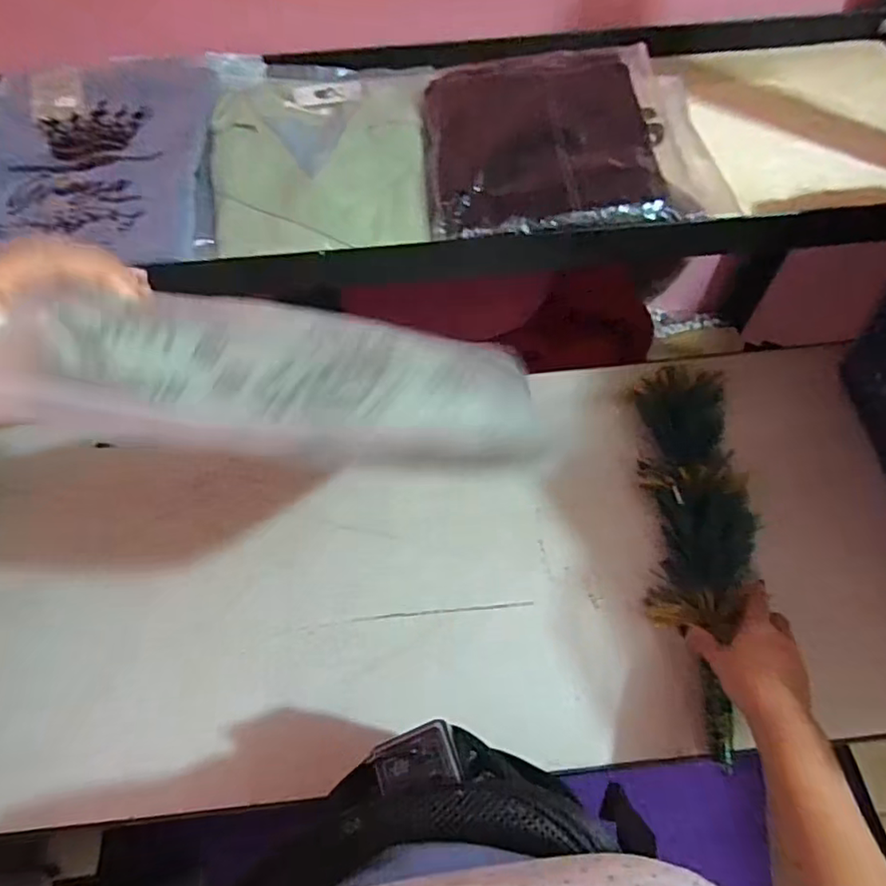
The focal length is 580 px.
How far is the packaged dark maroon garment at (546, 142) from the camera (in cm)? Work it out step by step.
Opposite edges: (422, 152), (666, 133)
Physical span ~ 27.3 cm
Span in the image = sqrt((666 - 422)**2 + (152 - 133)**2) = 245 px
Distance from the camera = focal length * physical span / span in the image = 580 * 27.3 / 245 = 64.6 cm
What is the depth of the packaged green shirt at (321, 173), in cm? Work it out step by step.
Opposite edges: (209, 160), (423, 160)
Physical span ~ 25.1 cm
Span in the image = 423 - 209 = 214 px
Distance from the camera = focal length * physical span / span in the image = 580 * 25.1 / 214 = 68.0 cm
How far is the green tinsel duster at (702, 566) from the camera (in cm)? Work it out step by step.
Opposite edges: (695, 371), (718, 761)
Physical span ~ 40.2 cm
Span in the image = sqrt((718 - 695)**2 + (761 - 371)**2) = 391 px
Distance from the camera = focal length * physical span / span in the image = 580 * 40.2 / 391 = 59.6 cm
